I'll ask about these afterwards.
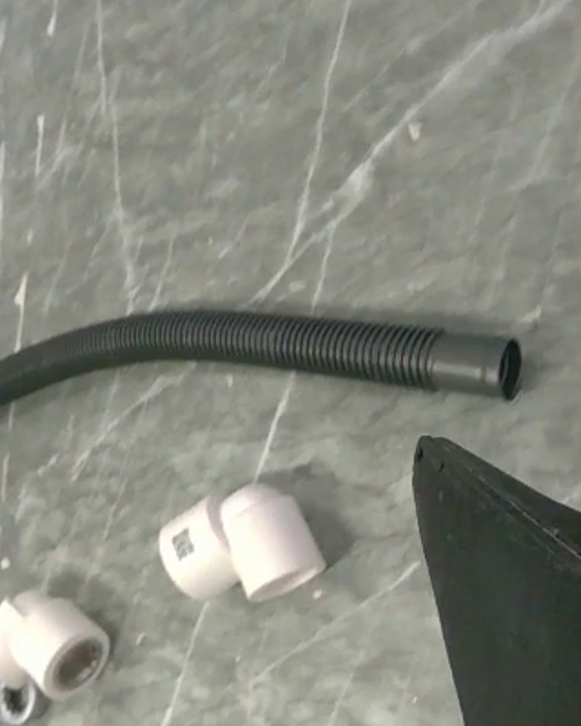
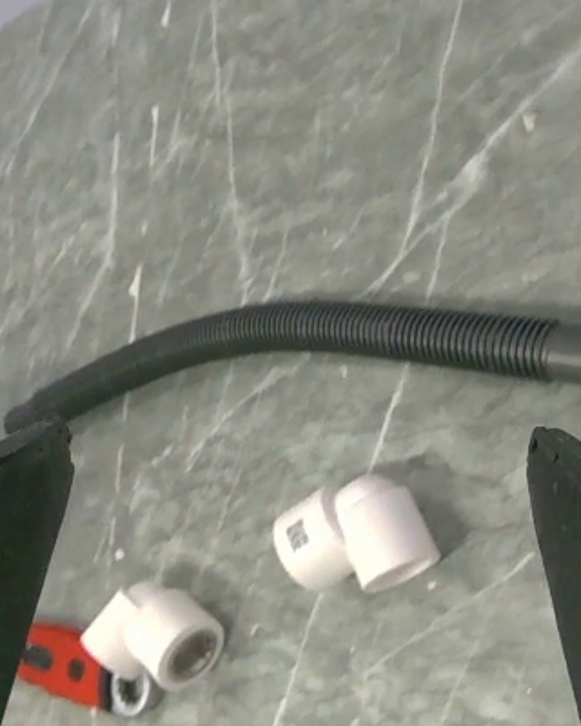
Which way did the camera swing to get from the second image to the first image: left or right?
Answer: right
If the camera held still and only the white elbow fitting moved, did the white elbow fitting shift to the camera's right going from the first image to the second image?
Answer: yes
